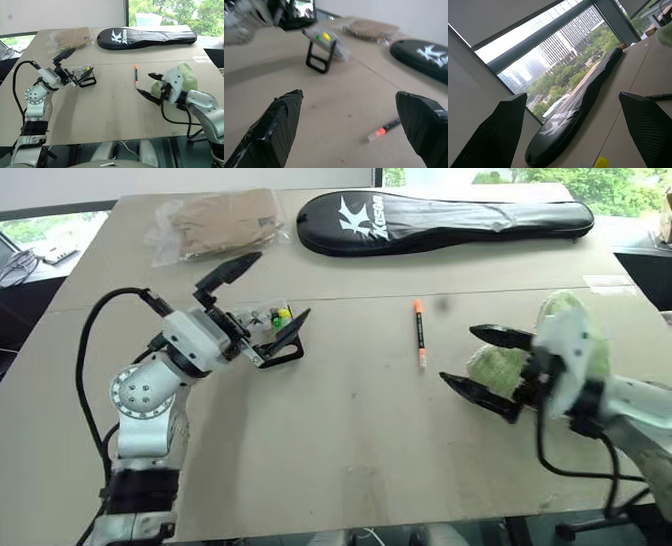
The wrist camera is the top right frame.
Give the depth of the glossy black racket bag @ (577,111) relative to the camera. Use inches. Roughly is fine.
It's about 14 inches away.

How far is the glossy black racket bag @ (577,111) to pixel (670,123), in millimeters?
About 306 millimeters, straight-line.

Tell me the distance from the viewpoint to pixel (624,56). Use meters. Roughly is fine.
About 0.54 meters from the camera.

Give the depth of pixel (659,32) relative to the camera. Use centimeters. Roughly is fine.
Looks like 24 centimeters.

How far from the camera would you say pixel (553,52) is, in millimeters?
1802 millimeters or so.

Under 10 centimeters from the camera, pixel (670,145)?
Yep

